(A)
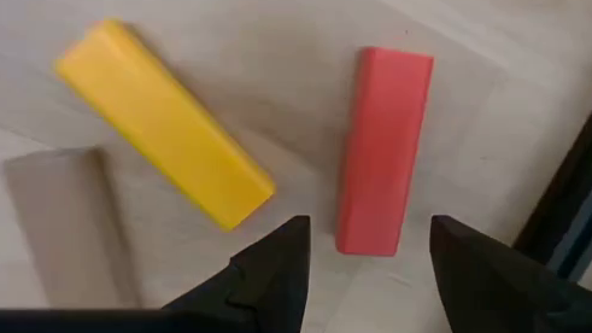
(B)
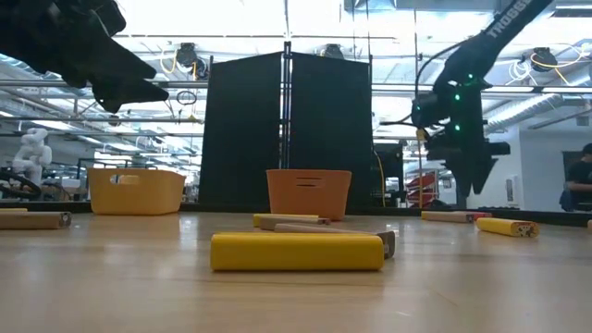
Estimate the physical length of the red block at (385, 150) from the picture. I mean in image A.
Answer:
3.0 inches
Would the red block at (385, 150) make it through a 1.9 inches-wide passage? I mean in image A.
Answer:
yes
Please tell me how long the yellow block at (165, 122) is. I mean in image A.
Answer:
2.9 inches
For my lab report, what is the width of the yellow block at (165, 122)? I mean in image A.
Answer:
1.0 inches
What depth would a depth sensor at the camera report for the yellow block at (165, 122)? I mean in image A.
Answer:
5.0 inches
